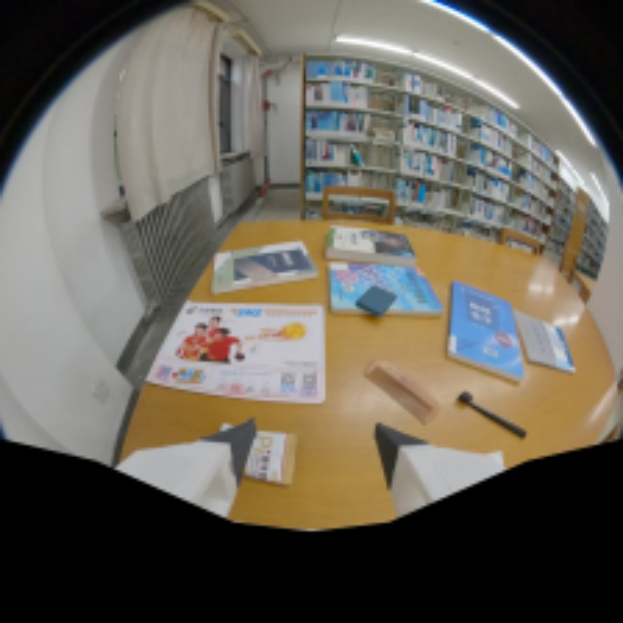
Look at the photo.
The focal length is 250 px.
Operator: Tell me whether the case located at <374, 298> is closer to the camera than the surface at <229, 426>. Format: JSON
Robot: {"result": false}
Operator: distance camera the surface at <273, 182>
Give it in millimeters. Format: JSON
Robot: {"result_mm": 4142}
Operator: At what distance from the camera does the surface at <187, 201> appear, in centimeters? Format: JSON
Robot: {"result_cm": 167.7}
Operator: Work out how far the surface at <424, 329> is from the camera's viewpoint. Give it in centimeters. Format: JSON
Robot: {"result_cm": 46.8}
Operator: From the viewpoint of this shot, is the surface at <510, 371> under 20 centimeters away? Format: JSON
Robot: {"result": false}
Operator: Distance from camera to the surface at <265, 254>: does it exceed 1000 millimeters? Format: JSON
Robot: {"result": false}
